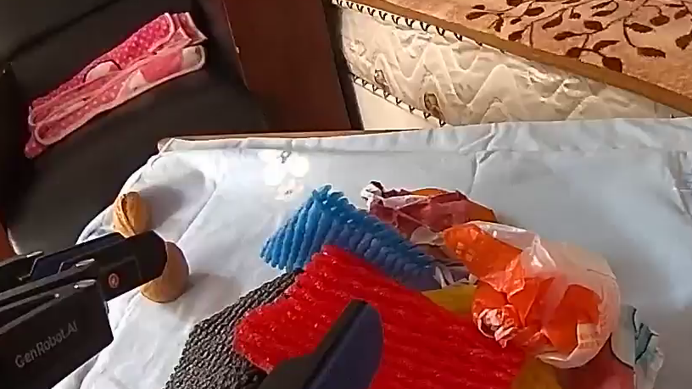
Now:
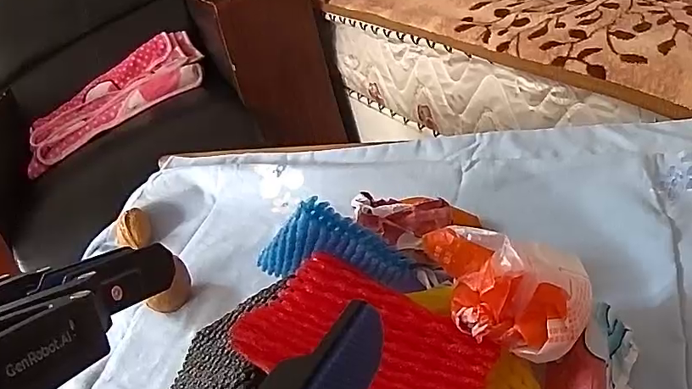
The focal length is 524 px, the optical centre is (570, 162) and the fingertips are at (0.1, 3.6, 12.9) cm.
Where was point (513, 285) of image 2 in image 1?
[542, 286]
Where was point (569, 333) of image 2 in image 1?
[598, 338]
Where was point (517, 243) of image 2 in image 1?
[547, 242]
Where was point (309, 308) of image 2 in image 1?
[319, 306]
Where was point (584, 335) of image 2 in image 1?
[611, 340]
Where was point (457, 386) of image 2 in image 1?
out of view
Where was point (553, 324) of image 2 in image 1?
[584, 329]
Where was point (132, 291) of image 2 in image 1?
[129, 280]
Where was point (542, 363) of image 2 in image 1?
[566, 369]
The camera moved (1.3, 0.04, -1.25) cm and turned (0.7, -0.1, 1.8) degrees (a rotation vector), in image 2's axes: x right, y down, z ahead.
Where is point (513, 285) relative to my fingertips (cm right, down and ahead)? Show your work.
In image 1: (542, 286)
Lens distortion: small
Without the rotation = (542, 286) rotated by (-0.7, 0.1, -1.8) degrees = (547, 294)
Shift in x = 547 − 513 = 34 px
Pixels from centre = 547 − 570 = -23 px
Depth = (focal length × move right − pixels from centre × move ahead) ÷ shift = (524 × 1.3 − (-23) × (-1.25)) ÷ 34 = (681.2 − 28.75) ÷ 34 = 652.45 ÷ 34 = 19.2 cm
Right of the camera = (x − centre x) × depth ÷ focal length = (513 − 570) × 19.2 ÷ 524 = -2.1 cm
Down from the camera = (y − centre y) × depth ÷ focal length = (285 − 162) × 19.2 ÷ 524 = 4.5 cm
Offset = (right, down, depth) − fingertips = (-2.1, 4.5, 19.2) − (0.1, 3.6, 12.9) = (-2.2, 0.9, 6.3) cm
Between the fingers? no
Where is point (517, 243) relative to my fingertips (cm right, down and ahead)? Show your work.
In image 1: (547, 242)
Lens distortion: small
Without the rotation = (547, 242) rotated by (-0.7, 0.1, -1.8) degrees = (551, 249)
Shift in x = 551 − 517 = 34 px
Pixels from centre = 551 − 570 = -19 px
Depth = (focal length × move right − pixels from centre × move ahead) ÷ shift = (524 × 1.3 − (-19) × (-1.25)) ÷ 34 = (681.2 − 23.75) ÷ 34 = 657.45 ÷ 34 = 19.3 cm
Right of the camera = (x − centre x) × depth ÷ focal length = (517 − 570) × 19.3 ÷ 524 = -2.0 cm
Down from the camera = (y − centre y) × depth ÷ focal length = (243 − 162) × 19.3 ÷ 524 = 3.0 cm
Offset = (right, down, depth) − fingertips = (-2.0, 3.0, 19.3) − (0.1, 3.6, 12.9) = (-2.1, -0.6, 6.4) cm
Between the fingers? no
